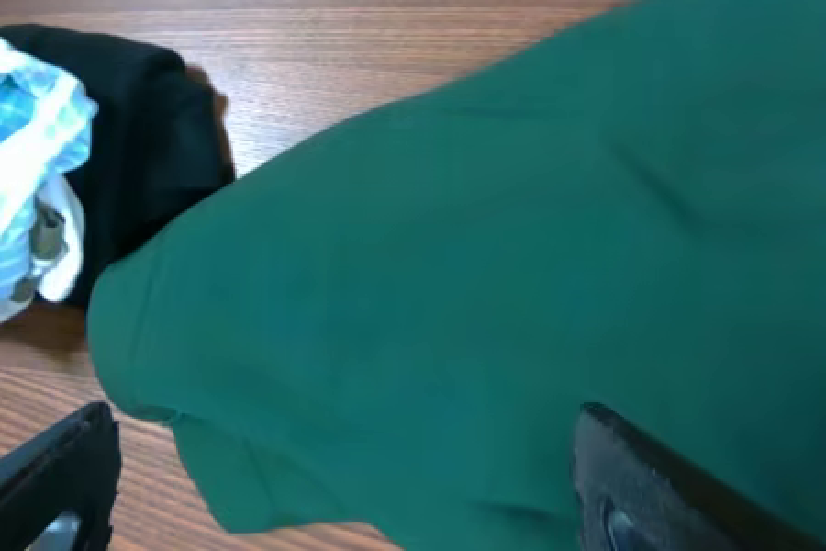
On which side, left or right, of the fingers is the dark cloth at pixel 155,168?

left

Identify whether the green garment at pixel 619,228 is left or right of the gripper in the image.

right

What is the depth gap between the gripper fingertips and the dark cloth at pixel 155,168, along the approach direction only?

9.8 inches

How far in front of the tool tip does the green garment at pixel 619,228 sit along the tool axis, ignoring sideways offset?

7.7 inches

